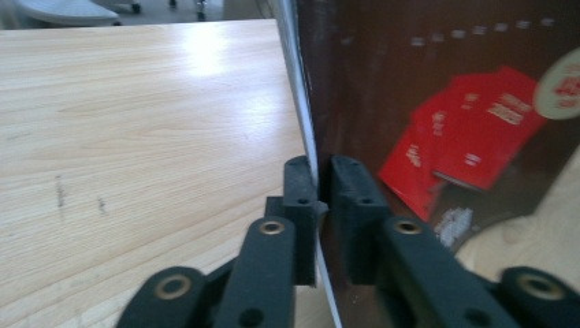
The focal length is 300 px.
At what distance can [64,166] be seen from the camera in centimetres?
20.9

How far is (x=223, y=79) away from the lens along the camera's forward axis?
33.3cm

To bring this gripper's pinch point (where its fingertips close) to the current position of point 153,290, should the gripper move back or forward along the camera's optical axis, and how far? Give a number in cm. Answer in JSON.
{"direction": "back", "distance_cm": 6.0}

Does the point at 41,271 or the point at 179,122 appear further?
the point at 179,122

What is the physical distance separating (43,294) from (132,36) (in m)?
0.33

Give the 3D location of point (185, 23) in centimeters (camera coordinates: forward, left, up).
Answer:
(43.0, 15.3, 20.5)

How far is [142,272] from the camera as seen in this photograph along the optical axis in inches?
6.56

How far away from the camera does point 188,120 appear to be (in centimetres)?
26.9

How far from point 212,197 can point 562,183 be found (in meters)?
0.34

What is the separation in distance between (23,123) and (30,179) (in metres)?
0.07

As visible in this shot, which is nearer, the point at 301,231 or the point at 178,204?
the point at 301,231

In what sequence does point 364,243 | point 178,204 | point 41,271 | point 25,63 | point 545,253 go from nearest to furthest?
1. point 364,243
2. point 41,271
3. point 178,204
4. point 545,253
5. point 25,63

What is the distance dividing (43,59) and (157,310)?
1.204 ft

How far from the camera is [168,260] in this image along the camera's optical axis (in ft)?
0.57

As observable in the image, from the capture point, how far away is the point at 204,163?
0.23m

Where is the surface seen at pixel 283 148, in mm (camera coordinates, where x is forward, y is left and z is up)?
(265, 6, 14)

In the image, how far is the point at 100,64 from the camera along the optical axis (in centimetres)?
31.3

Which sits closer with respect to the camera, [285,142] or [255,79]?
[285,142]

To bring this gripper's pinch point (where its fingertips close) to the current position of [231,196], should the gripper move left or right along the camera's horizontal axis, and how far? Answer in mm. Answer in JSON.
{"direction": "left", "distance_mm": 52}

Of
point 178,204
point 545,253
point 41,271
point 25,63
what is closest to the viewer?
point 41,271

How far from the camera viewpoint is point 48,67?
11.52 inches

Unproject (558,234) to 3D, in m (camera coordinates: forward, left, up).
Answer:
(0.247, -0.225, -0.059)

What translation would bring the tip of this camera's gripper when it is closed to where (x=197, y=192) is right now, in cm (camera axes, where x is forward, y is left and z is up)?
(10.0, 7.6, -1.3)

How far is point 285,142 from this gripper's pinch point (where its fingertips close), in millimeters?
160

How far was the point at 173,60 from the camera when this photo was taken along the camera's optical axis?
344 mm

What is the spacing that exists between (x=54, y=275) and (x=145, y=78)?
0.21m
